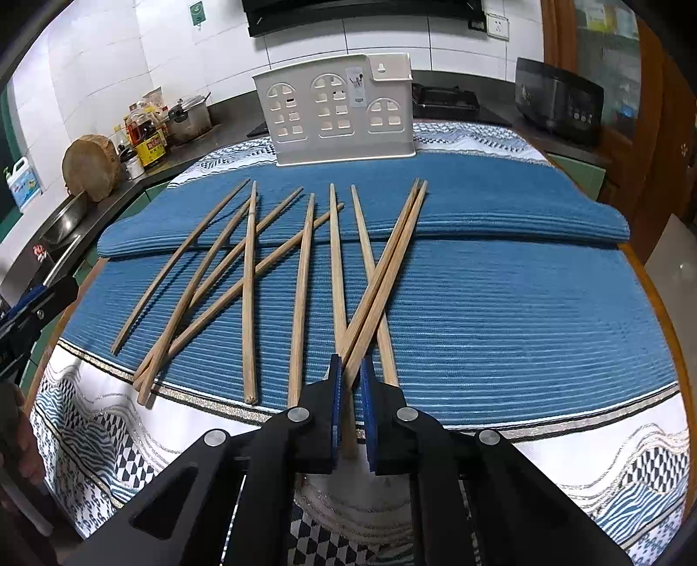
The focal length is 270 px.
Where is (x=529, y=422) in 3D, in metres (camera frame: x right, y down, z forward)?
(0.097, 0.067, 0.107)

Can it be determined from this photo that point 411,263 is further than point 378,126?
No

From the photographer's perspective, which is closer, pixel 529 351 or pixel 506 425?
pixel 506 425

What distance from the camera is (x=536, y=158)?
0.964 ft

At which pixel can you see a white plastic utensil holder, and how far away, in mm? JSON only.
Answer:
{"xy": [335, 109], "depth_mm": 263}

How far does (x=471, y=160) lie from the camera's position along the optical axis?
29.2 cm

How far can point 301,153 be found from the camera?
31.8 cm

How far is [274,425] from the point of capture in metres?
0.070

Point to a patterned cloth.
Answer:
(566, 456)

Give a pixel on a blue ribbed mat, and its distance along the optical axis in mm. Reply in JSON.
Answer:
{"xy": [500, 304], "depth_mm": 158}

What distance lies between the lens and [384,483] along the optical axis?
103 millimetres

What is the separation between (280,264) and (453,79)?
3.627ft

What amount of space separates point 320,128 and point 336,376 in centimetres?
30.6

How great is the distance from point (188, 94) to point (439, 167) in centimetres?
131.4

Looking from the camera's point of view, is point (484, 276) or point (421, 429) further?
point (484, 276)

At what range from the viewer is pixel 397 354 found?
148 mm

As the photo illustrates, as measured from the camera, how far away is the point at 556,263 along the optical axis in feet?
0.568

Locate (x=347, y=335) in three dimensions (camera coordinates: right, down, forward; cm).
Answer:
(0.0, 2.1, 14.6)

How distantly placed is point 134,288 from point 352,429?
272 mm

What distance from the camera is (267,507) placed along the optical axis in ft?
0.137
